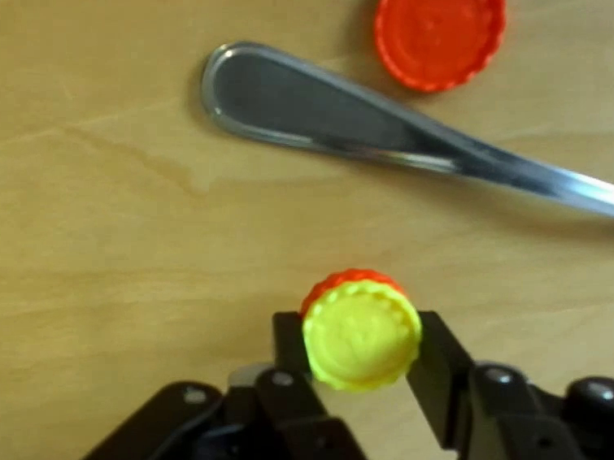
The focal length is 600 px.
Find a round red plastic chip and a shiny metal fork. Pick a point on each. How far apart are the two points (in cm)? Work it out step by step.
Round red plastic chip: at (441, 15), depth ~ 14.8 cm
Shiny metal fork: at (278, 101), depth ~ 16.0 cm
Difference in the image plane ~ 4.3 cm
Depth difference = 16.0 - 14.8 = 1.2 cm
Total distance = sqrt(difference in the image plane**2 + depth difference**2) = sqrt(4.3**2 + 1.2**2) = 4.5 cm
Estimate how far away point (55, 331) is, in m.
0.202
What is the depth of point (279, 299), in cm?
18.9
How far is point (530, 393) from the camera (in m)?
0.122
